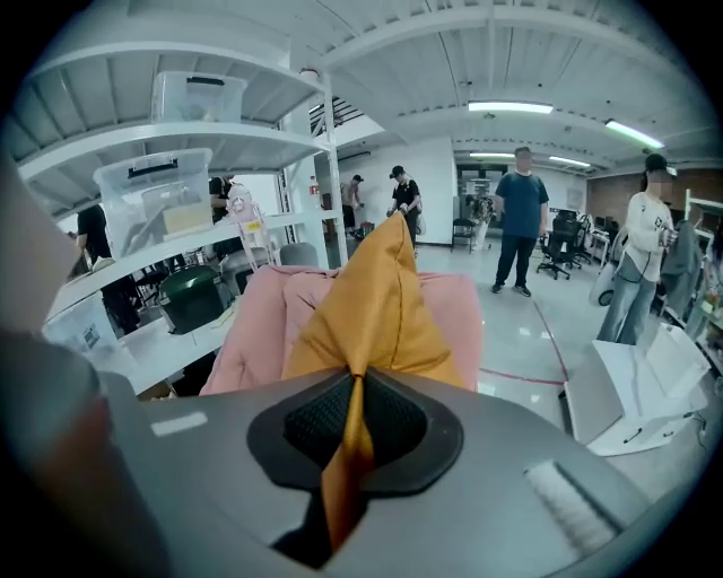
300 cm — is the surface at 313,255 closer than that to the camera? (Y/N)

Y

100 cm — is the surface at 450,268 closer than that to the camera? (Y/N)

N

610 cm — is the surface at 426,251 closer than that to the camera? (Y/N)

Y

